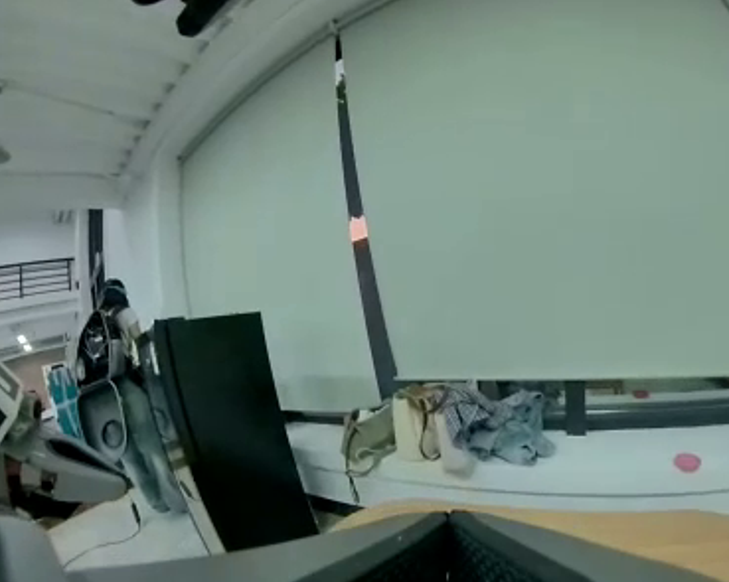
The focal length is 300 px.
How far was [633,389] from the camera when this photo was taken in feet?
3.129

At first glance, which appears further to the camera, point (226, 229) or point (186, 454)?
point (226, 229)

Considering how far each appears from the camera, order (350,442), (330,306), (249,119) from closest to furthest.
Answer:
(350,442), (330,306), (249,119)

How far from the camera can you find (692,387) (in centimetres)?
75.6

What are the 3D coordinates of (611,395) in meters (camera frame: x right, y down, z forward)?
(1.091, 0.431, 0.965)

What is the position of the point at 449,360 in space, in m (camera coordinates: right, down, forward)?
(0.334, 0.272, 1.133)

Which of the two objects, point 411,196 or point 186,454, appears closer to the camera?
point 186,454

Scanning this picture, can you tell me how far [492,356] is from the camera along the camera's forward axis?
0.995 metres

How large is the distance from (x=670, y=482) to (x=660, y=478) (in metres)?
0.034

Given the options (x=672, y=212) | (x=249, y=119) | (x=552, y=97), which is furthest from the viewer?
(x=249, y=119)

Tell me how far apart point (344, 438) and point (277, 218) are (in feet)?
3.738

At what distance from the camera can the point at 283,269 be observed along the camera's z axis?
159.9 cm

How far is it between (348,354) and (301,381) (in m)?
0.387

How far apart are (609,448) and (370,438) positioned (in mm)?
890

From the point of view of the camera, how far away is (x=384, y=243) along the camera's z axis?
1.286 metres

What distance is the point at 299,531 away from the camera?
39.66 inches

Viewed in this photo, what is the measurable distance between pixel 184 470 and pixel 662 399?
1.858 metres

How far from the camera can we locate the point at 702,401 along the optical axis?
615mm

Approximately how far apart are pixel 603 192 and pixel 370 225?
2.968ft

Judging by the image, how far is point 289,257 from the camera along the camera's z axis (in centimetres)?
157.0

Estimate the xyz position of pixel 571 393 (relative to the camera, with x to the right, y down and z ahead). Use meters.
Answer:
(0.705, 0.334, 0.808)

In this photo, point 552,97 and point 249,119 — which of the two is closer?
point 552,97

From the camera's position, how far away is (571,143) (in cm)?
78.7
